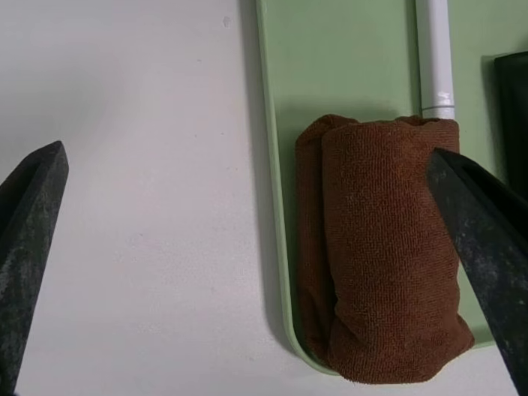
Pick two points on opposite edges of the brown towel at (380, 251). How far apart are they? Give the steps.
True size ≈ 12.4 cm
Edges: (371, 122), (390, 382)
Size in the image = √((390 - 371)² + (382 - 122)²) = 261 px
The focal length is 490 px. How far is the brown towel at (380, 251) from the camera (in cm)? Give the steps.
Depth = focal length × true size / size in the image = 490 × 12.4 / 261 = 23.3 cm
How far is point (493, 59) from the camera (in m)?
0.311
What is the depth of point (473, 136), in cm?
30.5
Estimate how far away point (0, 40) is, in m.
0.240
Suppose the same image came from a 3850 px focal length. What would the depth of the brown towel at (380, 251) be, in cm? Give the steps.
Depth = focal length × true size / size in the image = 3850 × 12.4 / 261 = 182.9 cm
